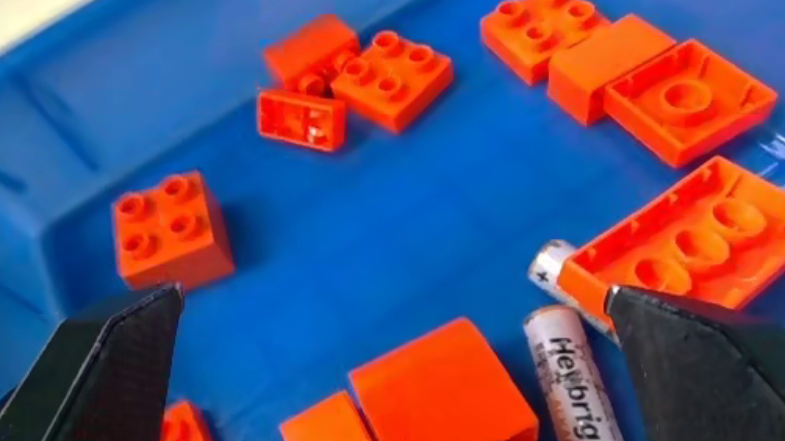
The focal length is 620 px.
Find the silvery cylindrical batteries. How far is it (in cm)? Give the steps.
Position in the image: (577, 408)
Edge pixels: (551, 419), (609, 400)
Apparent size = sqrt((609 - 551)^2 + (419 - 400)^2) = 61 px
Physical size ≈ 1.4 cm
Distance = focal length * physical size / apparent size = 620 * 1.4 / 61 = 14.2 cm
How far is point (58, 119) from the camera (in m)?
0.21
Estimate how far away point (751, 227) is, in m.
0.15
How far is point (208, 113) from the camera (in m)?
0.23
